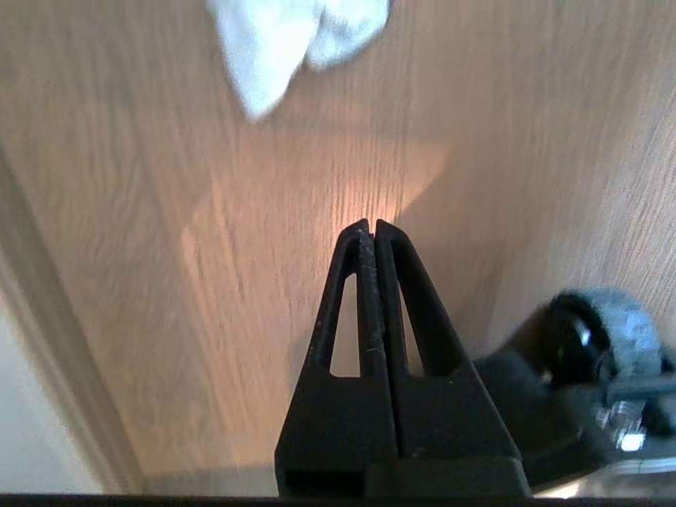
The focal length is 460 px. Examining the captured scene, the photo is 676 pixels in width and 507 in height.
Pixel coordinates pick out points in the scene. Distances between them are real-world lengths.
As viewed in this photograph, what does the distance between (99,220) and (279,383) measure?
30.4cm

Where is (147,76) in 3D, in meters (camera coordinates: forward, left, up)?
(0.390, 0.162, 0.150)

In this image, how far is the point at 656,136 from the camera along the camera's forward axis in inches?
18.68

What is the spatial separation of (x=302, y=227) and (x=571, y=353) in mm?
325

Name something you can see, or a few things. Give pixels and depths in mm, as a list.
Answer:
- floor (515, 141): 461 mm
- cloth (296, 43): 340 mm

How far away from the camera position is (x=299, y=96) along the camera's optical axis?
0.42m

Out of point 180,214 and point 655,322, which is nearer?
point 180,214

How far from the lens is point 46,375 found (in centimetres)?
46.4

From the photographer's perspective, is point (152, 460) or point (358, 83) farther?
point (152, 460)

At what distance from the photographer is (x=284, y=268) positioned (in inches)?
20.23

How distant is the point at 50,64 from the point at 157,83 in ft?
0.28

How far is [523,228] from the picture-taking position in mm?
519

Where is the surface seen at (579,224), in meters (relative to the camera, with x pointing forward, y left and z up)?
(0.524, -0.273, 0.033)

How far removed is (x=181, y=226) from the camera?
0.47 meters

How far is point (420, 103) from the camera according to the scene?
43.1 centimetres

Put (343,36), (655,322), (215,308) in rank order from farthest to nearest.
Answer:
(655,322) > (215,308) > (343,36)

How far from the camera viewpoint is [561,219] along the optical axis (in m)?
0.52

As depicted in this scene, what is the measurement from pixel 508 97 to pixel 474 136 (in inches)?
1.81
